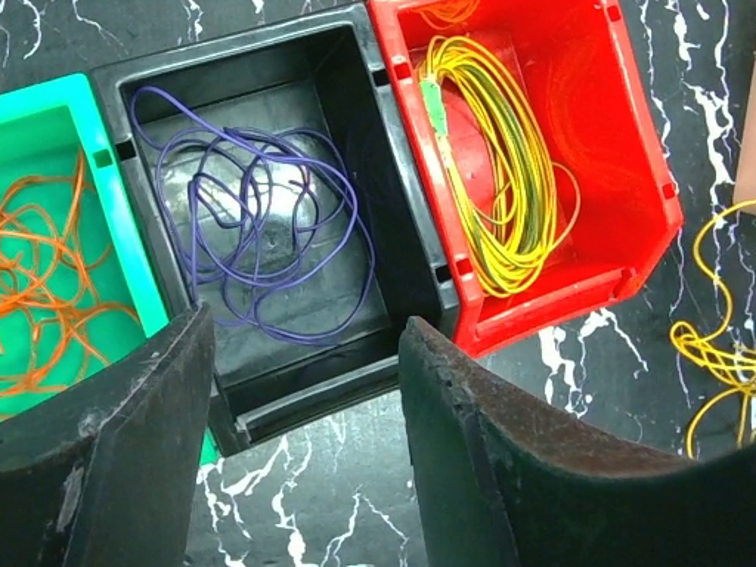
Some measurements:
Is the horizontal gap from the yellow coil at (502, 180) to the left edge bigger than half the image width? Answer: yes
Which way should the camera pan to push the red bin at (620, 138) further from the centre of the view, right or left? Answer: left
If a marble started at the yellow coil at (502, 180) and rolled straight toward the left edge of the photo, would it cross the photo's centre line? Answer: yes
